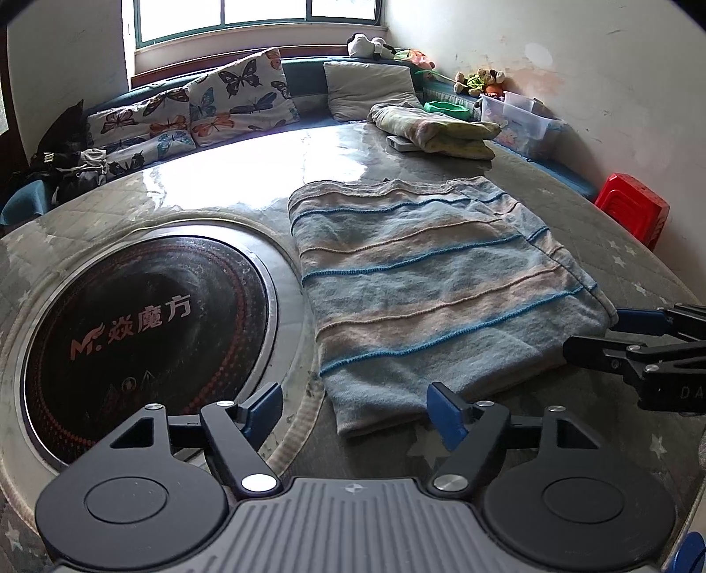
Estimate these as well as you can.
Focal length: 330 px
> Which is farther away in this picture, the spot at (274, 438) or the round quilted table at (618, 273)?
the round quilted table at (618, 273)
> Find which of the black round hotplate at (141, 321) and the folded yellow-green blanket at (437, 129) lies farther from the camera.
the folded yellow-green blanket
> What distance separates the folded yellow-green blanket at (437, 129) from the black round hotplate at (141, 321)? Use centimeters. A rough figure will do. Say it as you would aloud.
forty-three centimetres
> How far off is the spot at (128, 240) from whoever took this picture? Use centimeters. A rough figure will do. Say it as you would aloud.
twenty-seven centimetres
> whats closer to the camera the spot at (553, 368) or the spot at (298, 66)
the spot at (553, 368)
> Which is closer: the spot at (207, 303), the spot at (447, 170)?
the spot at (207, 303)
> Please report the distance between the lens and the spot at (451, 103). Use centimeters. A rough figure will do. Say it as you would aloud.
one hundred seventy-one centimetres
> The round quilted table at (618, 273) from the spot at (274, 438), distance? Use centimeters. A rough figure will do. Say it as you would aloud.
thirty-seven centimetres
